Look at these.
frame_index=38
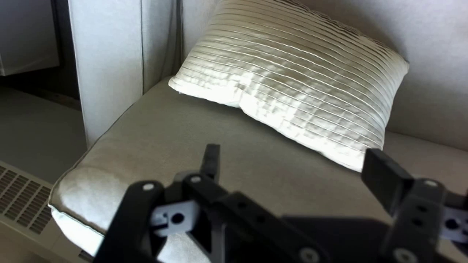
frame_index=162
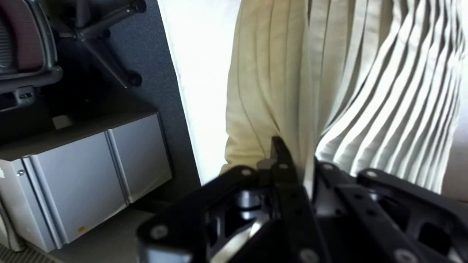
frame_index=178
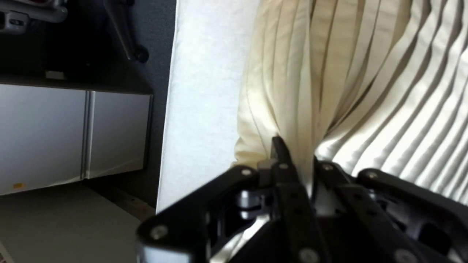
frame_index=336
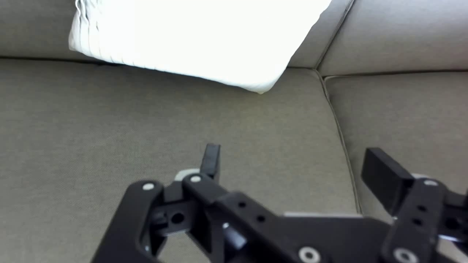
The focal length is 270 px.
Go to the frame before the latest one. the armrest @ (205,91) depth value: 46.7 cm
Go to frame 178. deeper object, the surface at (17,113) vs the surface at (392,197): the surface at (17,113)
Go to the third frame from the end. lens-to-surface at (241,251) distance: 8.1 cm
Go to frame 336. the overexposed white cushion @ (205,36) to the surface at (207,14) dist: 2.8 cm
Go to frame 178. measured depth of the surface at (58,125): 95.3 cm
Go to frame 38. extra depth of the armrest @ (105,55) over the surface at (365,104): 24.1 cm
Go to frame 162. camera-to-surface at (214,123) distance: 59.9 cm
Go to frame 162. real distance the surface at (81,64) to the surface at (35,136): 45.4 cm
